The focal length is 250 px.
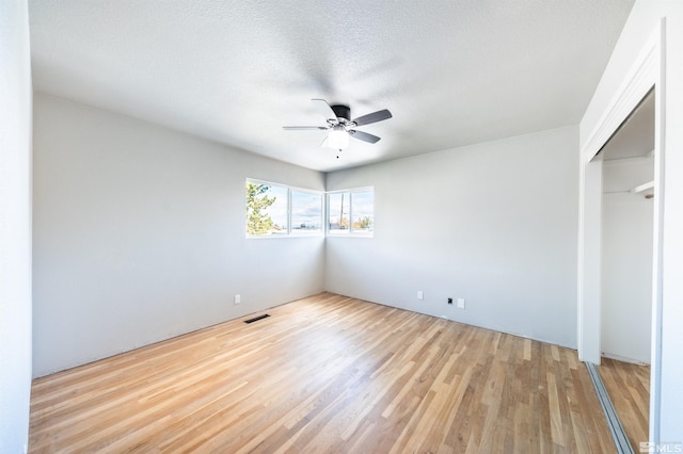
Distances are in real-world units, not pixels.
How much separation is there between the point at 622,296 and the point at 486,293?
125 cm

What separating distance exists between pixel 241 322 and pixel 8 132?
3.23m

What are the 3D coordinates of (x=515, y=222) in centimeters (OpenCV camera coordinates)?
(220, -6, 317)

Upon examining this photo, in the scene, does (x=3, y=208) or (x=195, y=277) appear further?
(x=195, y=277)

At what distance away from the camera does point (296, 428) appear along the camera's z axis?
5.61 ft

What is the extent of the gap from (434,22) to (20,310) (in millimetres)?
2691

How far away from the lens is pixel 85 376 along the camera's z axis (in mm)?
2258

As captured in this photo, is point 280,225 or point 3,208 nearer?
point 3,208

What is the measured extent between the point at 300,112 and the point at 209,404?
267 cm

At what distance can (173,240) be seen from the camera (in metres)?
3.09

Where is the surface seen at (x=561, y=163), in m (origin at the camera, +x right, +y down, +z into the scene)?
(2.53, -0.73, 2.88)

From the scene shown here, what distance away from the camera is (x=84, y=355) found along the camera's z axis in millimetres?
2457

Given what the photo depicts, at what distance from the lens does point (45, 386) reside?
2105 millimetres

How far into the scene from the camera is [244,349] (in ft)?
9.20

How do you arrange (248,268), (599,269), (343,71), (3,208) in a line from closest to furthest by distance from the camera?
1. (3,208)
2. (343,71)
3. (599,269)
4. (248,268)

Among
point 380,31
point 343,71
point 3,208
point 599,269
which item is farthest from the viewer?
point 599,269

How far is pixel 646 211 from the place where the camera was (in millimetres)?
2502

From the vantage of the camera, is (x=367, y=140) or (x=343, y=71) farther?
(x=367, y=140)

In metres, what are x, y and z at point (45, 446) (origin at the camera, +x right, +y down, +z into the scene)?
(-1.83, 1.35, 1.55)

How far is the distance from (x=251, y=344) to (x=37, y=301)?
191cm

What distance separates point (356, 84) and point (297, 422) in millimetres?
2594

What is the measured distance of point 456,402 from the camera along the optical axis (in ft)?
6.51

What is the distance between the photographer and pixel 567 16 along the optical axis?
141 centimetres
